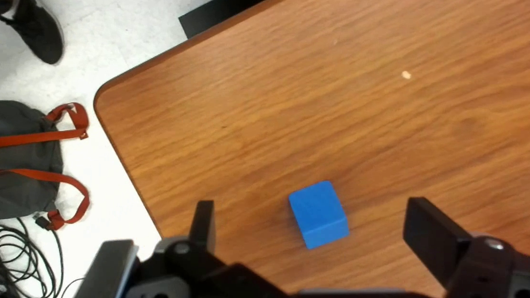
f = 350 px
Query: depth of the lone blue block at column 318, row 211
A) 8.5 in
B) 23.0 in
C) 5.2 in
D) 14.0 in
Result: A)
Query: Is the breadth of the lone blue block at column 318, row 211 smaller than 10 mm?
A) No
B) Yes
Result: A)
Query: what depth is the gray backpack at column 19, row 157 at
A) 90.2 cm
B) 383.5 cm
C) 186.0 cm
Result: A)
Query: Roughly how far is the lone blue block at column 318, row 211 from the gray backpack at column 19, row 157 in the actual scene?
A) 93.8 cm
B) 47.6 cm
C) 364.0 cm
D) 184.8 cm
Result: A)
